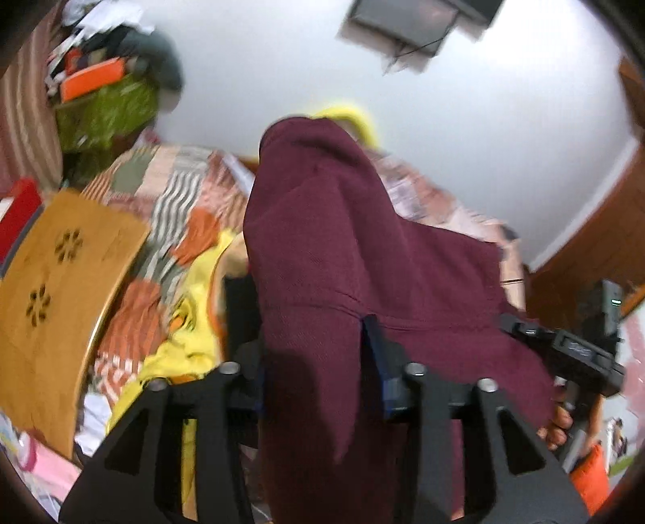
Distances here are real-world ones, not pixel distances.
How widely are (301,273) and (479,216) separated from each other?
0.752 meters

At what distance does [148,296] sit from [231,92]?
1040 mm

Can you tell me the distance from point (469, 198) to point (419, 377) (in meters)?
1.613

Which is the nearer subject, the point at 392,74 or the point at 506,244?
the point at 506,244

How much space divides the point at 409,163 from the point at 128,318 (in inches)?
53.28

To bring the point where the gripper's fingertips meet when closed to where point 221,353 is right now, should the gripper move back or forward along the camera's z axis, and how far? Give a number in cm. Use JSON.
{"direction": "forward", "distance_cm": 16.0}

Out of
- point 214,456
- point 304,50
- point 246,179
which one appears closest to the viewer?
point 214,456

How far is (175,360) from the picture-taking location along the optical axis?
0.255 meters

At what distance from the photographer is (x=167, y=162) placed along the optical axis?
1.831 feet

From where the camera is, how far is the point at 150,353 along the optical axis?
0.301 m

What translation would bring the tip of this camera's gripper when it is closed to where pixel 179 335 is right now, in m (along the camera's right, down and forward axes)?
(-0.198, 0.069, 0.156)

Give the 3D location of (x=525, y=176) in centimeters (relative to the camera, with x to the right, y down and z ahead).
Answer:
(130.0, -53.5, 112.8)

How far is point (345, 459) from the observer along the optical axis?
0.256 ft

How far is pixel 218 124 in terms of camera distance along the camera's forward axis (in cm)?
106.0

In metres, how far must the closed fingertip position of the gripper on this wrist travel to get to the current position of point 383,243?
0.062

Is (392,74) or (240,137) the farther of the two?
(240,137)

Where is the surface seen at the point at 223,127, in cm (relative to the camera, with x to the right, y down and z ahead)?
(-52.1, -68.4, 107.8)

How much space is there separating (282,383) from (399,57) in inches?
47.57

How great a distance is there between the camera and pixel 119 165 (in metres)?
0.506

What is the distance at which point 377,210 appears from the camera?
15.2cm

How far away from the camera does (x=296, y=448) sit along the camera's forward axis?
0.254 ft

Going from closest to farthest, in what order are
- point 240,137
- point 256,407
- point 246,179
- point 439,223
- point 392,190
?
point 256,407, point 392,190, point 439,223, point 246,179, point 240,137

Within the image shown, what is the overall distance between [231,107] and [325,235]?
122.3 cm

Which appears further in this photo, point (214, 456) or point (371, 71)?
point (371, 71)

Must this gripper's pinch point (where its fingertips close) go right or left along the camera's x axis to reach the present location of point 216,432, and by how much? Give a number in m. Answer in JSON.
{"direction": "left", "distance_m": 0.028}

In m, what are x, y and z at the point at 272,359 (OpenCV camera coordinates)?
(-0.021, 0.041, 0.095)

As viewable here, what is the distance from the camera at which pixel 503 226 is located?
66.4 centimetres
